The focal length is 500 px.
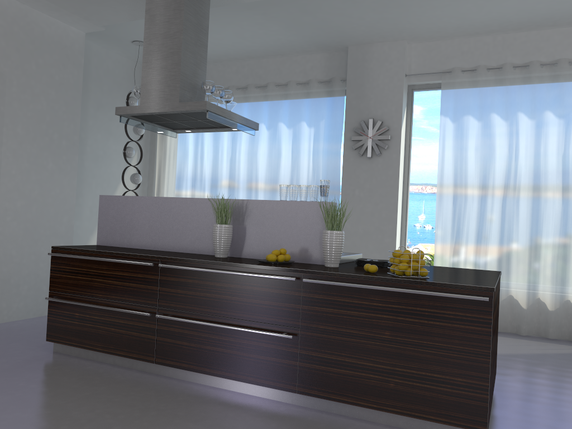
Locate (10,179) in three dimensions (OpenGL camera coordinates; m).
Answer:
(-2.74, 0.35, -4.94)

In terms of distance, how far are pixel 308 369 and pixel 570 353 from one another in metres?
3.28

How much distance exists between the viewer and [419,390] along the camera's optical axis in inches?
108

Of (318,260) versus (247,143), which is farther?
(247,143)

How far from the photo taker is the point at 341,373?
2.93 m

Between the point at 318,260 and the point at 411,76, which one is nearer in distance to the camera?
the point at 318,260

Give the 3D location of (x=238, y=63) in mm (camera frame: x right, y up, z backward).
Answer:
(-713, 2247, -7395)

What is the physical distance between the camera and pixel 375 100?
6.34 meters

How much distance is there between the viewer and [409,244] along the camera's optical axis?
6.36 meters

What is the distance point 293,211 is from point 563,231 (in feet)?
11.6

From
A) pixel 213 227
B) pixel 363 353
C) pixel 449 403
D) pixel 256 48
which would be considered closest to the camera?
pixel 449 403

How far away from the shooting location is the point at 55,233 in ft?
17.9

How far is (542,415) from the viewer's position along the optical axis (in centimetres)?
314

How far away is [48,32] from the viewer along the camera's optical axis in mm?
5258

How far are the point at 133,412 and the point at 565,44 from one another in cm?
575

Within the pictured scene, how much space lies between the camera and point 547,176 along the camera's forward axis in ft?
18.3

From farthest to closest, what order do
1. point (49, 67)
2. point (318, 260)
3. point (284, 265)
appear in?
point (49, 67)
point (318, 260)
point (284, 265)

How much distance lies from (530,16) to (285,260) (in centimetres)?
409

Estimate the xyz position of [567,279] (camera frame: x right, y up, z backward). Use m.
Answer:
(3.11, -0.72, -5.46)

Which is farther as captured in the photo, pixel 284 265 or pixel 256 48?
pixel 256 48

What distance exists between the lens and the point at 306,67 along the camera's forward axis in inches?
273

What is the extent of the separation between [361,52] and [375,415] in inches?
191

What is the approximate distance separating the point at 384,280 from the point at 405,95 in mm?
4056
